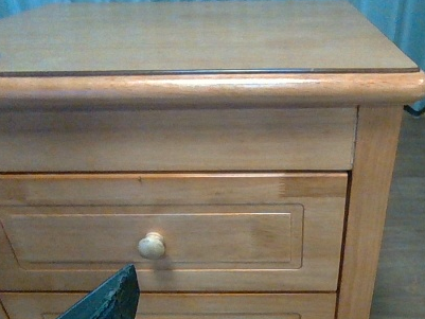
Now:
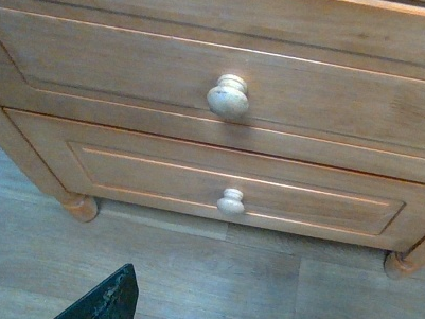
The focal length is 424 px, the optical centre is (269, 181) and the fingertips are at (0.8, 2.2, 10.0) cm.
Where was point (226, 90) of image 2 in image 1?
[148, 239]
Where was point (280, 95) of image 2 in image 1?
[184, 241]
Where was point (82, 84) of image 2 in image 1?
[58, 259]
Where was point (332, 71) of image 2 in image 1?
[209, 218]
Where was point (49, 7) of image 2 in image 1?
[42, 209]
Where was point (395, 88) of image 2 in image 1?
[248, 221]
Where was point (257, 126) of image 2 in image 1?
[176, 268]
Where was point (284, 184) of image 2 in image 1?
out of view
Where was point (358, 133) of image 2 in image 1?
[241, 258]
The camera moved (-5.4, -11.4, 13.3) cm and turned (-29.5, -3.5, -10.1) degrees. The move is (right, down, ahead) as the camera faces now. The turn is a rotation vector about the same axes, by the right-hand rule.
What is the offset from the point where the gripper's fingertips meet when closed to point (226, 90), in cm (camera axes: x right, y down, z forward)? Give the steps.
Match in image 1: (148, 239)
Lens distortion: small
Without the rotation = (148, 239) rotated by (29.5, 3.5, 10.1) degrees = (179, -8)
Shift in y = -8 - 90 = -98 px
Pixels from centre = -8 - 181 = -189 px
Depth = (focal length × move down - pixels from centre × move ahead) / shift = (424 × (-11.4) - (-189) × 13.3) / (-98) = (-4833.6 - (-2513.7)) / (-98) = -2319.9 / (-98) = 23.7 cm
Right of the camera = (x - centre x) × depth / focal length = (226 - 269) × 23.7 / 424 = -2.4 cm
Down from the camera = (y - centre y) × depth / focal length = (90 - 181) × 23.7 / 424 = -5.1 cm
Offset = (right, down, depth) - fingertips = (-2.4, -5.1, 23.7) - (0.8, 2.2, 10.0) = (-3.2, -7.3, 13.7) cm
Between the fingers? no
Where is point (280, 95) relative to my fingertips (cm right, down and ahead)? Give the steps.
Match in image 1: (184, 241)
Lens distortion: small
Without the rotation = (184, 241) rotated by (29.5, 3.5, 10.1) degrees = (217, 1)
Shift in y = 1 - 95 = -94 px
Pixels from centre = 1 - 181 = -180 px
Depth = (focal length × move down - pixels from centre × move ahead) / shift = (424 × (-11.4) - (-180) × 13.3) / (-94) = (-4833.6 - (-2394)) / (-94) = -2439.6 / (-94) = 26.0 cm
Right of the camera = (x - centre x) × depth / focal length = (280 - 269) × 26.0 / 424 = 0.7 cm
Down from the camera = (y - centre y) × depth / focal length = (95 - 181) × 26.0 / 424 = -5.3 cm
Offset = (right, down, depth) - fingertips = (0.7, -5.3, 26.0) - (0.8, 2.2, 10.0) = (-0.1, -7.5, 16.0) cm
Between the fingers? no
